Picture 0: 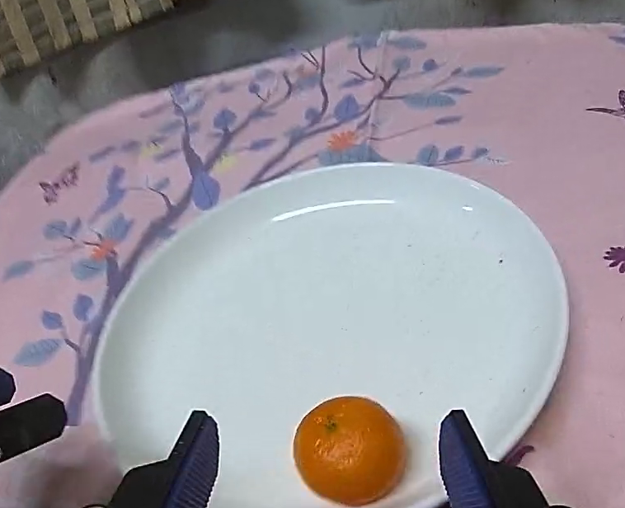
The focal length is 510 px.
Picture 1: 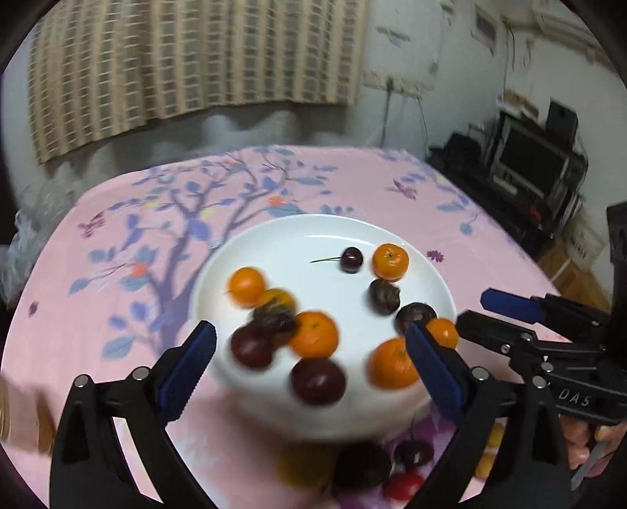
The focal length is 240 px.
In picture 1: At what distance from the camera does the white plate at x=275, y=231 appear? I'd estimate 29.2 centimeters.
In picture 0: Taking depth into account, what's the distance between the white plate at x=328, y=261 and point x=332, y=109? 21.7 centimeters
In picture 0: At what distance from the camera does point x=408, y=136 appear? Somewhere near 41.8 centimeters.
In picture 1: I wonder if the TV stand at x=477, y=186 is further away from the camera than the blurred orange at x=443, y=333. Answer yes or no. yes
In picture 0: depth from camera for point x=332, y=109 The camera is 48.6 centimeters from point x=332, y=109.
